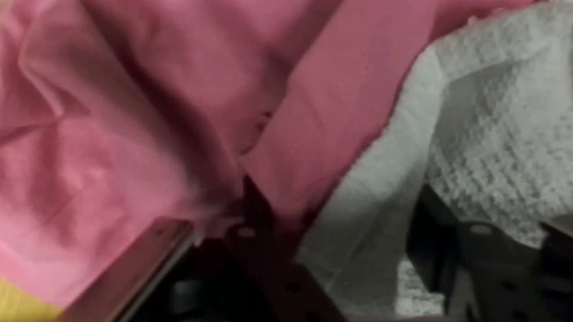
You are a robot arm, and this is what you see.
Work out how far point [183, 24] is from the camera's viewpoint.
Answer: Approximately 15.5 centimeters.
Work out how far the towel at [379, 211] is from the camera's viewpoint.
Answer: Approximately 14.5 centimeters.
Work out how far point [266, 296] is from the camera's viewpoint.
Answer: Approximately 9.3 centimeters.
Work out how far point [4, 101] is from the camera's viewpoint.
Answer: Approximately 14.5 centimeters.
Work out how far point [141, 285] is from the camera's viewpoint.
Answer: Approximately 10.0 centimeters.
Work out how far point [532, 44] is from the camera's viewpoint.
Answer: Approximately 14.4 centimeters.
